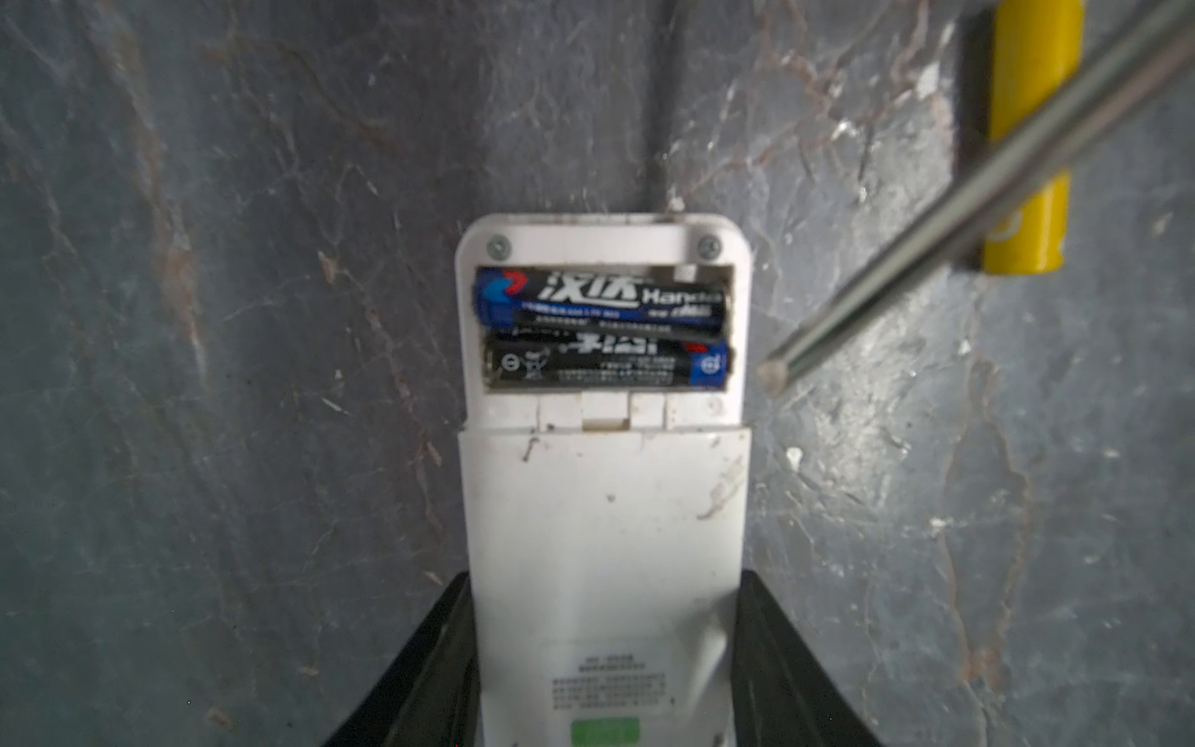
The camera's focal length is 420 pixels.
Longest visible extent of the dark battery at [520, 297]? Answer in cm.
4.4 cm.
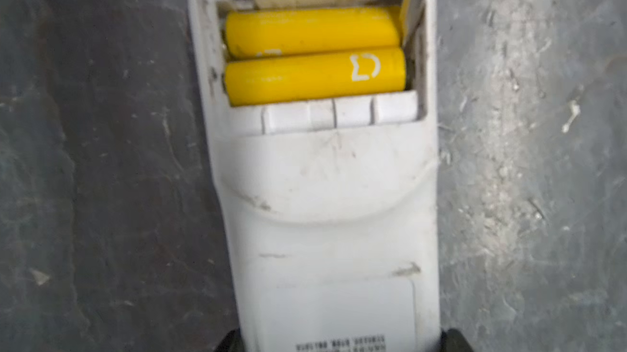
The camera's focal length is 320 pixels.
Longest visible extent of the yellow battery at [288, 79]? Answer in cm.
4.2 cm.
